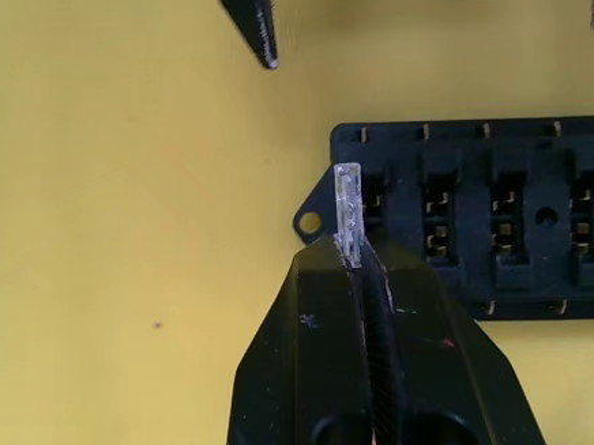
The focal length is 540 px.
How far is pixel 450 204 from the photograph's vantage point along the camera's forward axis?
12.0 cm

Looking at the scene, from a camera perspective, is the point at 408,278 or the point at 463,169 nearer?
the point at 408,278

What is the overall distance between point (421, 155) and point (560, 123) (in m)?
0.04

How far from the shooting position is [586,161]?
0.371 feet

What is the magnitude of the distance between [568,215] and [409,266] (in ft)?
0.18

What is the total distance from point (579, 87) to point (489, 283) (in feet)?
0.19

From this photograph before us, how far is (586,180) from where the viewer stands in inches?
4.57

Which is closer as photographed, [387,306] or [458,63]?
[387,306]

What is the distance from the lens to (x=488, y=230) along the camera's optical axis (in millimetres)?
118

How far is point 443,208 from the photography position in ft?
0.40

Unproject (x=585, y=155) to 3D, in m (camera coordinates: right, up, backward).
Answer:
(0.062, 0.014, -0.113)

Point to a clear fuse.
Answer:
[346,210]

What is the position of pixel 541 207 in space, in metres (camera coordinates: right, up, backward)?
(0.054, 0.003, -0.117)

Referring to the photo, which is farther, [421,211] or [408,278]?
[421,211]

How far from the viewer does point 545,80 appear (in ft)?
0.44

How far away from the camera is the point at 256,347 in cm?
6.9

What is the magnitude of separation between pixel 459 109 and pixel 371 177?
0.04 m

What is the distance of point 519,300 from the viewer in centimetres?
11.7
